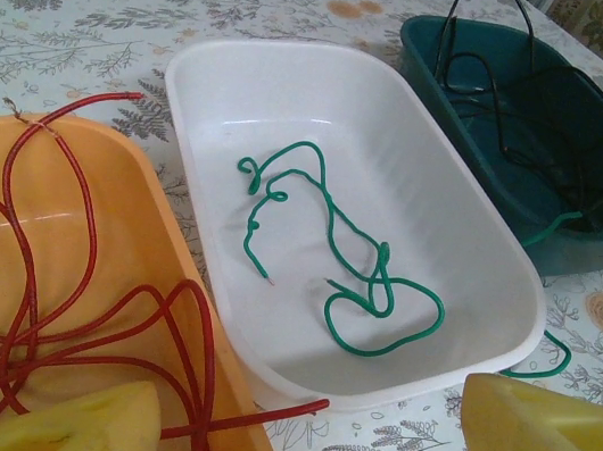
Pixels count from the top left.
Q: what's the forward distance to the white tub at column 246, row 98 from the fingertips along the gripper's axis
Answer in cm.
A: 26.4 cm or so.
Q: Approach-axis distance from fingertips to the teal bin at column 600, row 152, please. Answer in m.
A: 0.284 m ahead.
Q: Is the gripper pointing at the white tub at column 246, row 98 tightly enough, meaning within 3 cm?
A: no
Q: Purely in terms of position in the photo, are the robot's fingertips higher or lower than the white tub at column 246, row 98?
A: The robot's fingertips are lower in the photo.
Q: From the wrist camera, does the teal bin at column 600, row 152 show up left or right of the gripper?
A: Confirmed: right.
